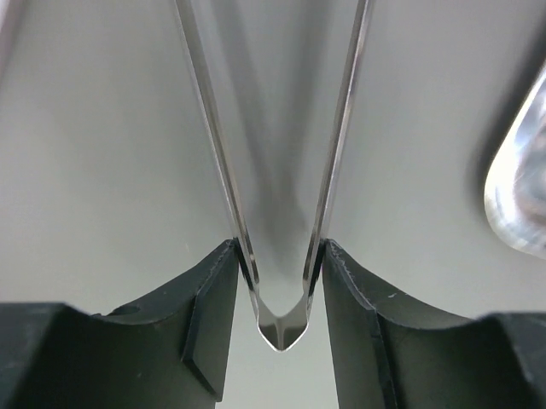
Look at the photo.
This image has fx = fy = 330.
How far apart, point to point, are the point at (348, 95) and the point at (173, 386) in millimetres? No need to be exact. Say it as you would aloud.
one hundred thirty millimetres
How far apart, point to point, are the point at (300, 357) and the point at (107, 239) in millimetres? No need to be exact. Say it as you would aloud.
one hundred twenty-seven millimetres
How far apart, point to point, are the point at (159, 240) and the point at (454, 290) in millimetres? No need to be exact. Say it as you would aloud.
one hundred sixty millimetres
i need the depth for the point at (348, 95)
In millimetres, please. No need to be exact. Say it as you would aloud.
one hundred forty-nine millimetres
How far off is the point at (454, 290) from whoever took this picture in millimetres? No need to be exact. Say it as you would aloud.
one hundred eighty millimetres
